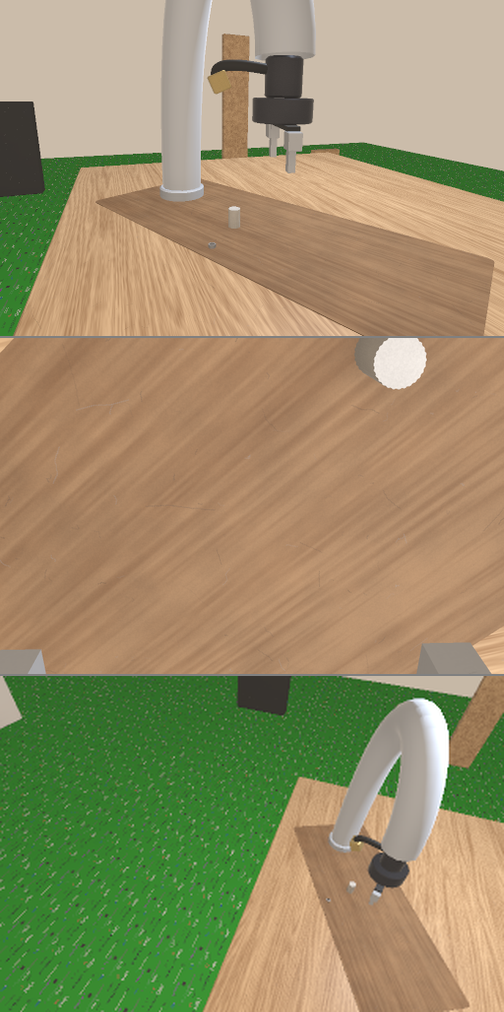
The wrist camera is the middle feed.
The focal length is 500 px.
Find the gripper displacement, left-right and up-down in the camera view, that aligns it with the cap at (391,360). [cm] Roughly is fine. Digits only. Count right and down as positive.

6, -6

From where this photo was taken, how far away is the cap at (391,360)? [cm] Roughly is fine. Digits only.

17

